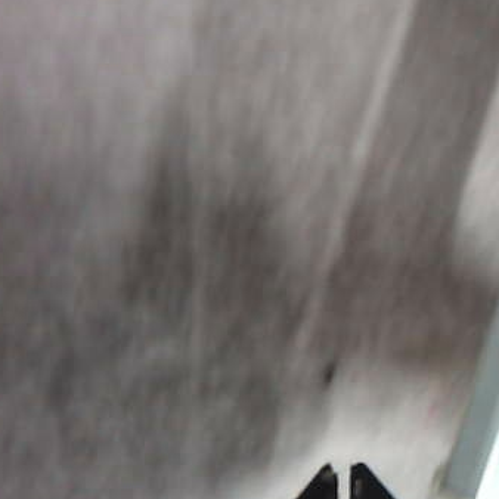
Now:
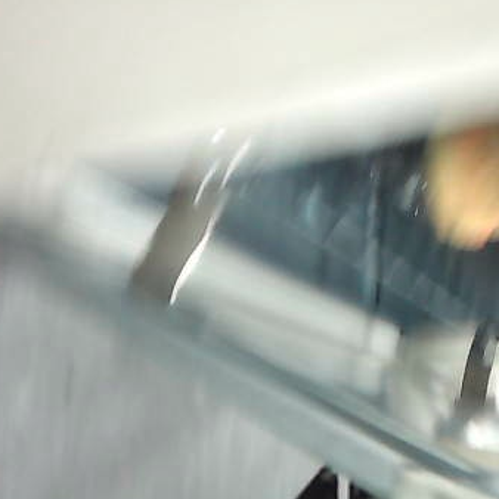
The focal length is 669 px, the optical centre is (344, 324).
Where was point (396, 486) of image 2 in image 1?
moved
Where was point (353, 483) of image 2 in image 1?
on the gripper
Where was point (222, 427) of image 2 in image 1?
out of view
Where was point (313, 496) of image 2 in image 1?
on the gripper
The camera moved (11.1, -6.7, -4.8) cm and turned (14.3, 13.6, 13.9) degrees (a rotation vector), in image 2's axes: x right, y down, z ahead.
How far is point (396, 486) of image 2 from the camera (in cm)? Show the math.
Match in image 1: it moved, so can't triangulate
Estimated depth ~ 9.8 cm
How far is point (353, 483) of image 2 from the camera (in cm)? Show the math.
Match in image 1: it moves with the camera, so can't triangulate
Estimated depth ~ 10.5 cm
